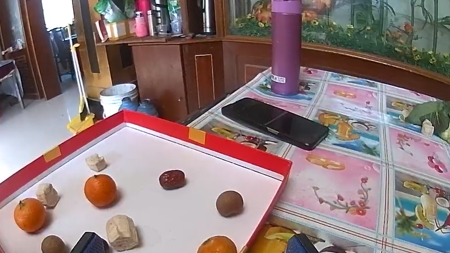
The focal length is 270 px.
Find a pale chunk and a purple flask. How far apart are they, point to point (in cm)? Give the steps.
Pale chunk: at (121, 229), depth ≈ 21.0 cm
Purple flask: at (286, 4), depth ≈ 42.2 cm
Gap across the image ≈ 43.2 cm
Depth gap = 42.2 - 21.0 = 21.2 cm
Straight-line distance = sqrt(gap across the image^2 + depth gap^2) = sqrt(43.2^2 + 21.2^2) = 48.1 cm
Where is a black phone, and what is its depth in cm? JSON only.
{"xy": [303, 133], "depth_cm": 36.5}
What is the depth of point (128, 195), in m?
0.277
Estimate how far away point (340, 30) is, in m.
1.101
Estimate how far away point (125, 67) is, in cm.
211.3
